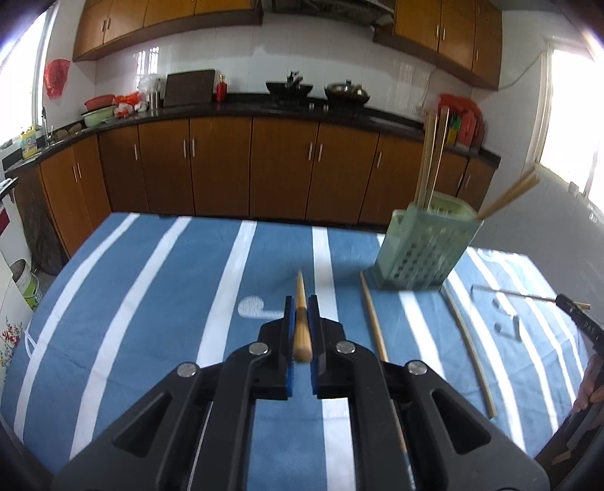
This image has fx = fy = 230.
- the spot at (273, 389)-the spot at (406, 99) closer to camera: the spot at (273, 389)
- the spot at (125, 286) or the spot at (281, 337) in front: the spot at (281, 337)
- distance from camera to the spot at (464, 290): 35.2 centimeters
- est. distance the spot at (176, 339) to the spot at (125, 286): 12.9 centimeters
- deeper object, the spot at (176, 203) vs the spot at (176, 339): the spot at (176, 203)
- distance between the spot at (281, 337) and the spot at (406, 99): 217.3 centimeters
